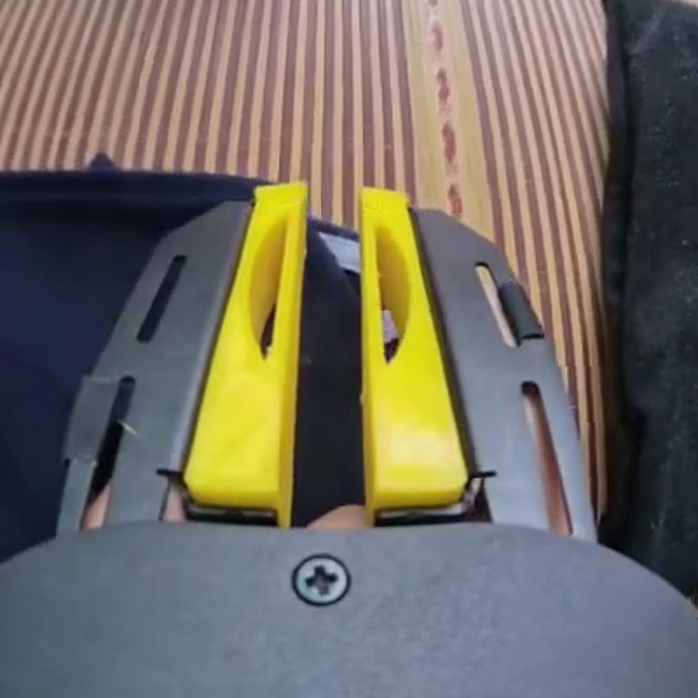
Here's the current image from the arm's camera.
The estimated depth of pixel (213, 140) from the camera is 24.3 cm.
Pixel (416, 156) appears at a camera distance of 25.8 cm.
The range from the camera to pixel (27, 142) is 22.4 cm.
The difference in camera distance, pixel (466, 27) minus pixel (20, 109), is 4.7 cm.
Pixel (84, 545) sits 5.4 cm from the camera.
